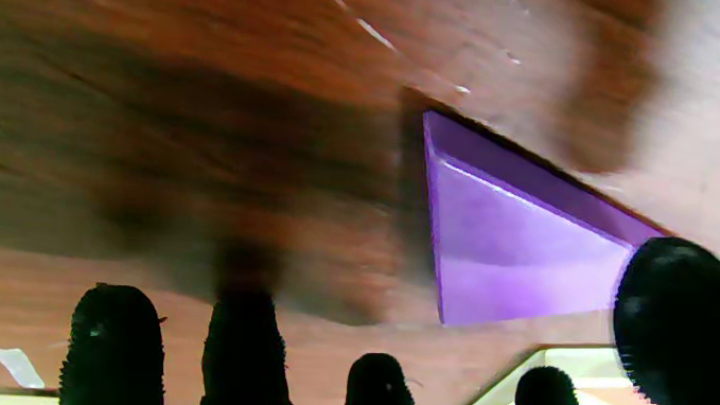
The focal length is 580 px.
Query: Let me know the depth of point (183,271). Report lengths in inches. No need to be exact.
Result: 5 in
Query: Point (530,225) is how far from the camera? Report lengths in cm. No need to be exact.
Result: 10 cm
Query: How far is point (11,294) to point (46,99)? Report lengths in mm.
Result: 84 mm
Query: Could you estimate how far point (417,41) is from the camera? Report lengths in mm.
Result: 75 mm
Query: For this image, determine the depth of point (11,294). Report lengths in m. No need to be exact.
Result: 0.15 m
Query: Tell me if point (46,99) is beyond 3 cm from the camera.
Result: Yes
